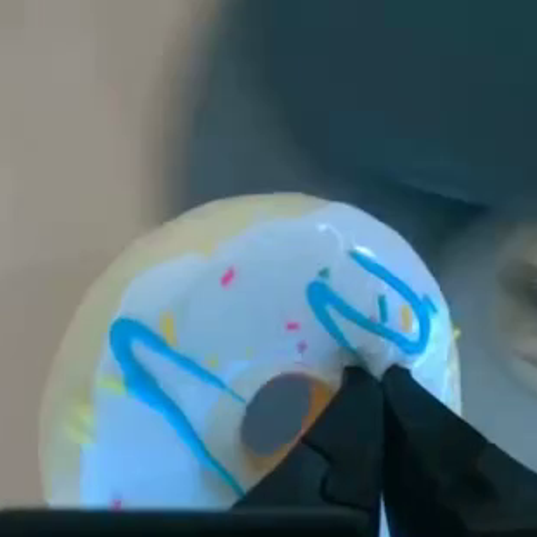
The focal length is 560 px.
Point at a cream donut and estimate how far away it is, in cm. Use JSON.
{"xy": [272, 291], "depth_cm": 10.3}
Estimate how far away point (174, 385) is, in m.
0.098
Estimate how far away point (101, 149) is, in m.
0.226
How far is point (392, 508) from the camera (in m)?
0.089
